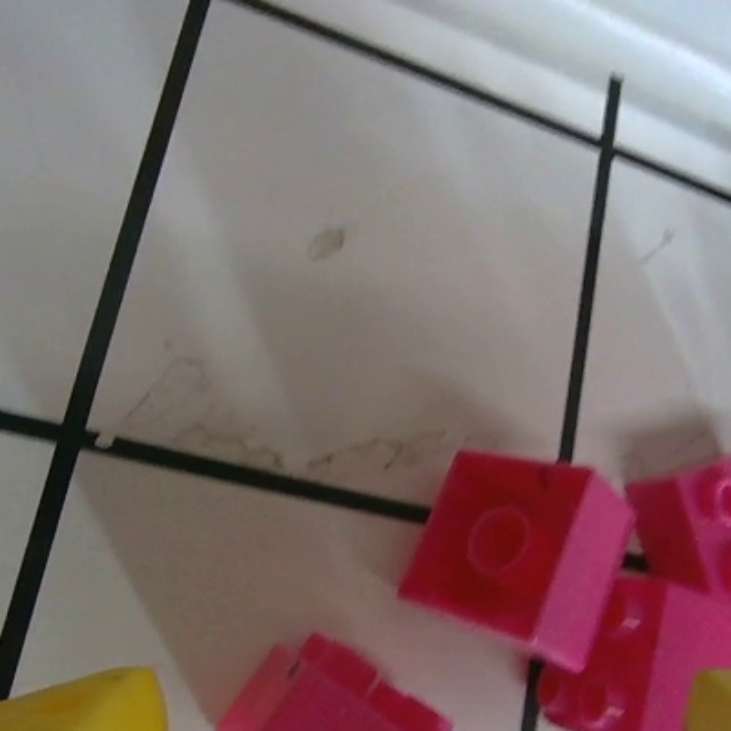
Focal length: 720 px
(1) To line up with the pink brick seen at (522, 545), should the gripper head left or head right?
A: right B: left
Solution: A
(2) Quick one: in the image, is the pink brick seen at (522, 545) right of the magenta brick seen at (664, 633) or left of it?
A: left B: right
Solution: A
